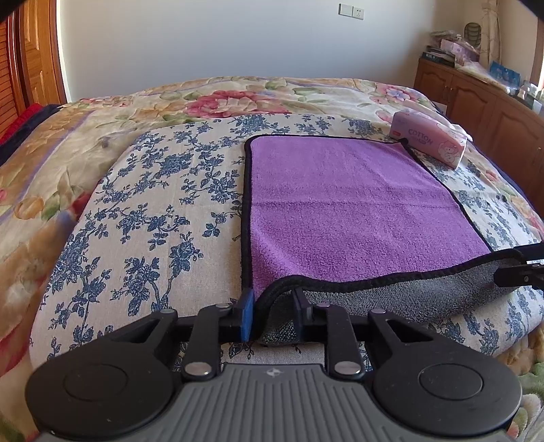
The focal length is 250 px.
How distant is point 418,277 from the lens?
182 millimetres

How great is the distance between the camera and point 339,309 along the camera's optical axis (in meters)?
0.098

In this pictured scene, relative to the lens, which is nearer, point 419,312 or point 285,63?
point 419,312

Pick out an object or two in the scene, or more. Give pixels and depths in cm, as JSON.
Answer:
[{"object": "towel", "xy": [340, 204], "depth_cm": 26.0}]

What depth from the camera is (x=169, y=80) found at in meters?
1.277

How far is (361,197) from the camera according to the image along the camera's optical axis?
10.72 inches

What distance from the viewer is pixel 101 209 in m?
0.246

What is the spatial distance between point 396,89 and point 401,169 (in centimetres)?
73.5

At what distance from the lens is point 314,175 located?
11.87 inches

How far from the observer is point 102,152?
39.0 cm

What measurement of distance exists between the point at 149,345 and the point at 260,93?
2.424ft

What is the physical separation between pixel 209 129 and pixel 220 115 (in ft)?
0.454

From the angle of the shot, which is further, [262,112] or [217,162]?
[262,112]

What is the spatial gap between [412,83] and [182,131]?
1817 millimetres

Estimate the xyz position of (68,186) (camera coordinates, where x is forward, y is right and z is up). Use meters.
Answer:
(0.316, -0.348, 0.084)

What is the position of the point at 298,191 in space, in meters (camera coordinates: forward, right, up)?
(0.274, 0.026, 0.048)

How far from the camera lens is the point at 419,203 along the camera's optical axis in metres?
0.274

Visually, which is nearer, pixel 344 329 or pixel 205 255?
pixel 344 329
